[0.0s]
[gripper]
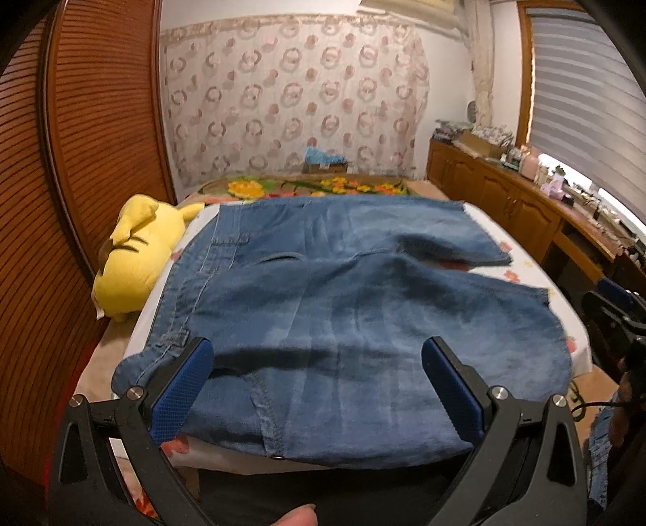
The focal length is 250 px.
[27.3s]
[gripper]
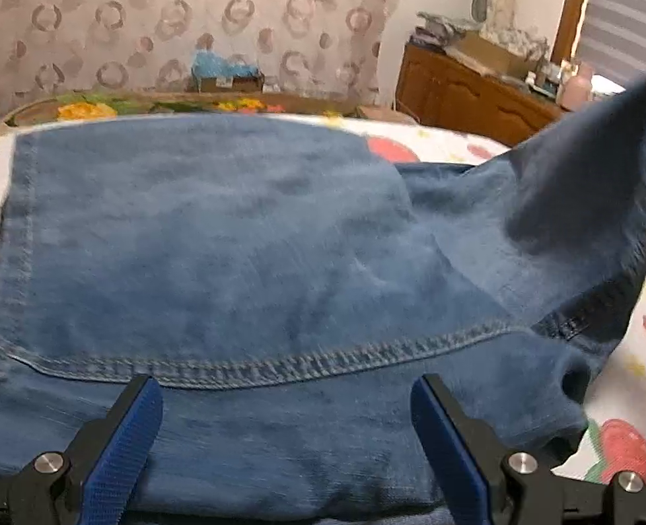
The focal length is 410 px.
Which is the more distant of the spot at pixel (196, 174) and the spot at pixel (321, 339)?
The spot at pixel (196, 174).

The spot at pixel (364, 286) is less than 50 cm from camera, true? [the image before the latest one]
Yes.

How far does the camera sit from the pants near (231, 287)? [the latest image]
Approx. 18.2 cm.

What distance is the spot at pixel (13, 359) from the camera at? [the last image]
Approx. 11.5 cm.

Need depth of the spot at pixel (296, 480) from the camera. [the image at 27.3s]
Approx. 12.3 cm.

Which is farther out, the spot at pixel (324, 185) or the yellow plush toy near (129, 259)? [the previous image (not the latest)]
The spot at pixel (324, 185).

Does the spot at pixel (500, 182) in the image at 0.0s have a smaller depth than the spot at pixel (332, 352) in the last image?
No.

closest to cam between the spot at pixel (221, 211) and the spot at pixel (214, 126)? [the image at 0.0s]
The spot at pixel (221, 211).

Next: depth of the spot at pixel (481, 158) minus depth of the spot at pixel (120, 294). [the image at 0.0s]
Approx. 100.3 cm.

